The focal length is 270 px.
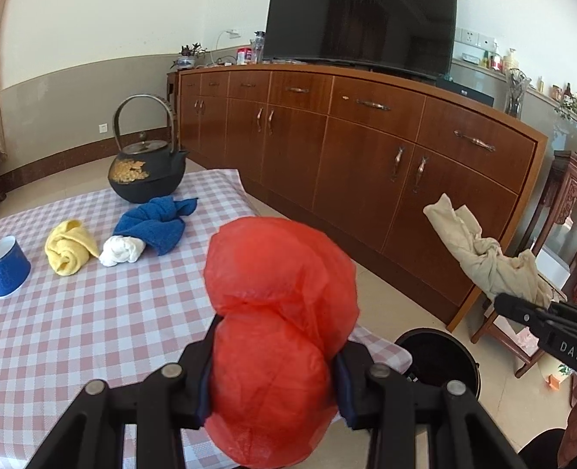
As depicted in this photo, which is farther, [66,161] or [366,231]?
[66,161]

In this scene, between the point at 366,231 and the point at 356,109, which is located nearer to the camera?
the point at 356,109

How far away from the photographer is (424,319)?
0.878 m

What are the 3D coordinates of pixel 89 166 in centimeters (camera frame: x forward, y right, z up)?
(186.4, -179.5, 66.7)

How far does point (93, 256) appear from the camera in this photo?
289mm

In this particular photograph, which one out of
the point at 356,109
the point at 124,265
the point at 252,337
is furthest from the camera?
the point at 356,109

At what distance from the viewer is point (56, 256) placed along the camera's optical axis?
244 millimetres

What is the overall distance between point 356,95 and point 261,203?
80.3cm

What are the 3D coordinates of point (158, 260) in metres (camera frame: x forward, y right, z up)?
(0.302, -0.162, -0.031)

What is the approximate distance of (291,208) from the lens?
1321 millimetres

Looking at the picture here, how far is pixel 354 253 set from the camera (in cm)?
111.3

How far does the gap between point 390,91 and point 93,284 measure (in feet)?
3.138

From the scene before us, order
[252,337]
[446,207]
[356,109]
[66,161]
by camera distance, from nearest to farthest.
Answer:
[252,337], [446,207], [356,109], [66,161]

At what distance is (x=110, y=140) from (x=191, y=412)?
2.758 meters

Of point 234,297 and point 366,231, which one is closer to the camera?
point 234,297

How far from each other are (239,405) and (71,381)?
20.8 centimetres

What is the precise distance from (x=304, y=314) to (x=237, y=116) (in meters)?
1.525

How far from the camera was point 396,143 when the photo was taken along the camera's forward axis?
82.1 centimetres

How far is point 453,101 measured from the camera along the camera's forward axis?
0.622m

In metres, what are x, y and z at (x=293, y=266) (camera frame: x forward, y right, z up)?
(0.088, 0.002, -0.011)

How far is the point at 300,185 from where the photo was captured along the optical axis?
1.223m

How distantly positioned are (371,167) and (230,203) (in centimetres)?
66.0

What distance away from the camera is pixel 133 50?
1719mm
